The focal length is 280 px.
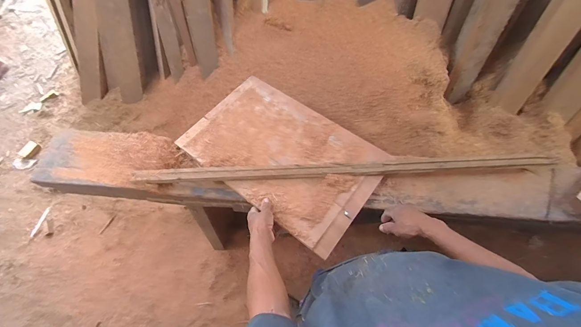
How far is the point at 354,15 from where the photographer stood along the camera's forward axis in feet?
3.801

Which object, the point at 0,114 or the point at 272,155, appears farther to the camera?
the point at 0,114

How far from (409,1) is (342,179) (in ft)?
2.619

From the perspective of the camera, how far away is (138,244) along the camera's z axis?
149.8 cm

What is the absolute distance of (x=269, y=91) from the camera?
97.8cm

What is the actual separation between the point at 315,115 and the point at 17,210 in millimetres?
1835

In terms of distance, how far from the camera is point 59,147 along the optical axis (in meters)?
0.898

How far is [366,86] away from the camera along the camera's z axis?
1.105 m

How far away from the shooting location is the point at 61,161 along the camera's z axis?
0.865 metres

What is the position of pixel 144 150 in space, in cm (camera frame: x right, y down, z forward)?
(-43.9, -3.9, 85.2)

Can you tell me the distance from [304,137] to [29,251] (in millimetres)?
1679

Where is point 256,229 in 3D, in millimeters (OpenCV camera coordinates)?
(-80, 156, 676)

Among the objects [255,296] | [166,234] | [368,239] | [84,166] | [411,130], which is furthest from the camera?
[166,234]

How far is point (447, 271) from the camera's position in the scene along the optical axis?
0.451 meters

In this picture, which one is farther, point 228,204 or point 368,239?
point 368,239

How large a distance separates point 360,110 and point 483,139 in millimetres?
523

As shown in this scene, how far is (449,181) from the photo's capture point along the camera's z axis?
83.7cm

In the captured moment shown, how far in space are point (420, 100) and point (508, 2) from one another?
1.489ft

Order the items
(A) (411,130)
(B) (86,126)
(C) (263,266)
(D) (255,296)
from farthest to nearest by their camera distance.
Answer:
(B) (86,126) → (A) (411,130) → (C) (263,266) → (D) (255,296)

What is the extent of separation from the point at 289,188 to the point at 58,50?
93.96 inches

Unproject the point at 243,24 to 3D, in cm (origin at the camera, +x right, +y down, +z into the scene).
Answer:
(-20.3, -60.1, 122.8)

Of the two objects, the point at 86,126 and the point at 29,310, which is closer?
the point at 29,310

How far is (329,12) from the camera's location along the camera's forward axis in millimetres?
1160
